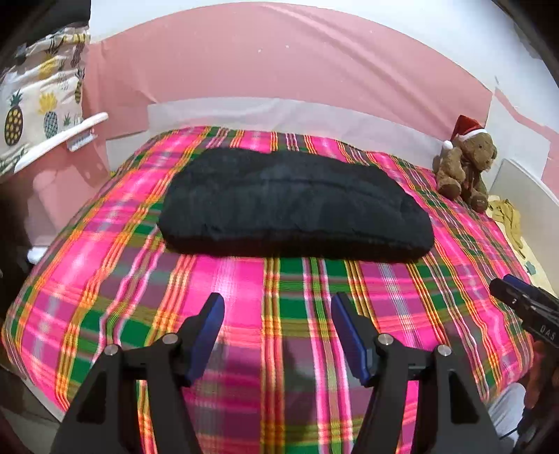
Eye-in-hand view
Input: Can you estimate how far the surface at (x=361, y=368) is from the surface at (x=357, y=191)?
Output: ~30.2 cm
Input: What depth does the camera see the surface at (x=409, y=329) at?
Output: Looks like 25.5 cm.
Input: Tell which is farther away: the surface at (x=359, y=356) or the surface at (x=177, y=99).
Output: That's the surface at (x=177, y=99).
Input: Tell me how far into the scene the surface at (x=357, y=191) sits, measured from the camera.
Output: About 32.3 cm from the camera.
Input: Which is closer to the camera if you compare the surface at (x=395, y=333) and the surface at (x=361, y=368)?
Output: The surface at (x=361, y=368) is closer to the camera.
